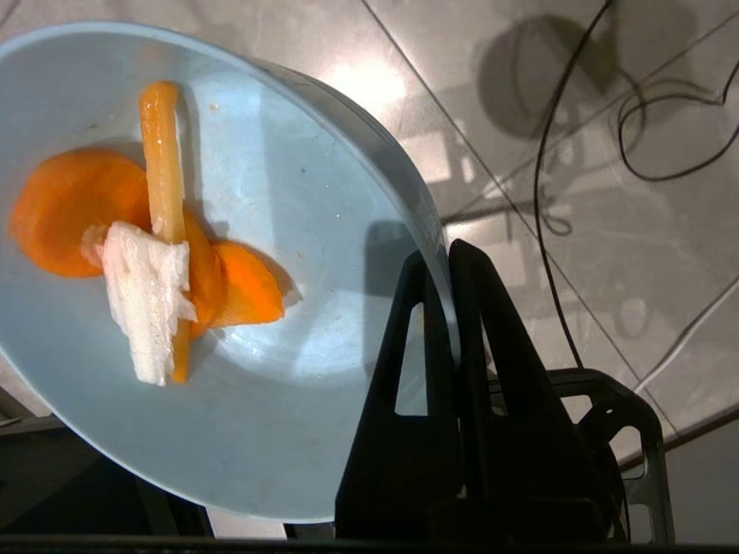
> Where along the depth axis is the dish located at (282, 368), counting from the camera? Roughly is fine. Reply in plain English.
The dish located at (282, 368) appears at a camera distance of 16 cm.
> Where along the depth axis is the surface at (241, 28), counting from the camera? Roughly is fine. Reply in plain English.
The surface at (241, 28) appears at a camera distance of 68 cm.
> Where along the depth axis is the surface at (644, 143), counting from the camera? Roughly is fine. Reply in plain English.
The surface at (644, 143) appears at a camera distance of 65 cm.
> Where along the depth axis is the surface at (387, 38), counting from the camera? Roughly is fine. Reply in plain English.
The surface at (387, 38) appears at a camera distance of 65 cm.
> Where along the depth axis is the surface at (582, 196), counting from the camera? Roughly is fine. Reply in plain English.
The surface at (582, 196) appears at a camera distance of 69 cm.
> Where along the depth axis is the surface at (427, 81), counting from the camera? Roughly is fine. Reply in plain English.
The surface at (427, 81) appears at a camera distance of 67 cm.
